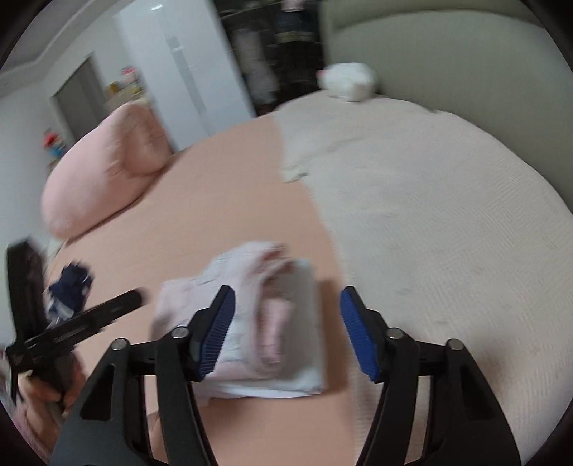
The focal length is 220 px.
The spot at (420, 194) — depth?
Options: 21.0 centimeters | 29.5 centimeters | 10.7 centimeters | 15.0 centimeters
29.5 centimeters
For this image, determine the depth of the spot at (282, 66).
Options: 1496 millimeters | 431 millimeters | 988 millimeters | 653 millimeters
1496 millimeters
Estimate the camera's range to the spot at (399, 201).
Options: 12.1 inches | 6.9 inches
12.1 inches
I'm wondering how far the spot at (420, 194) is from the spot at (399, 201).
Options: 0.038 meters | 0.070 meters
0.038 meters
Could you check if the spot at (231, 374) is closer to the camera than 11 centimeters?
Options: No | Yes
No
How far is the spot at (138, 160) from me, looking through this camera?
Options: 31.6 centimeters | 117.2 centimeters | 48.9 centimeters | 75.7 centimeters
75.7 centimeters
